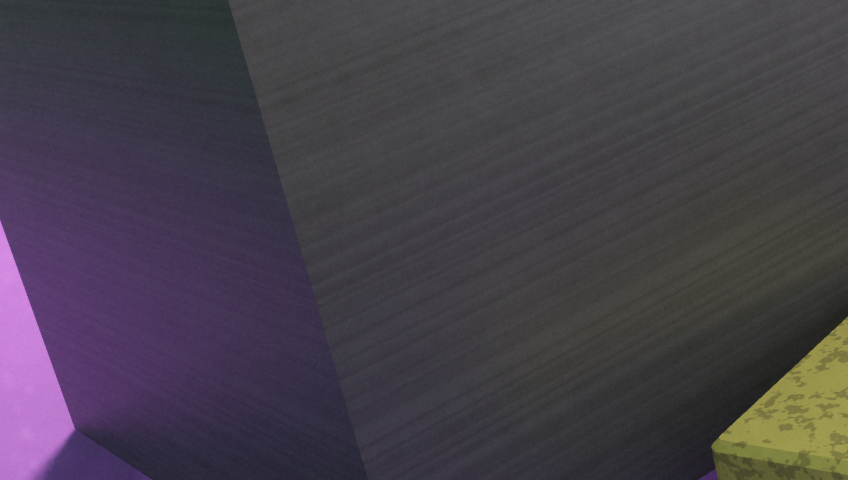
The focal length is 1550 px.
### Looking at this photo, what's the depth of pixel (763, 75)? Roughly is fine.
367 mm

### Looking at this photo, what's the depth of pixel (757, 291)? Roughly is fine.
376 mm

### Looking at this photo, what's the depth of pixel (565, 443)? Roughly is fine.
349 mm

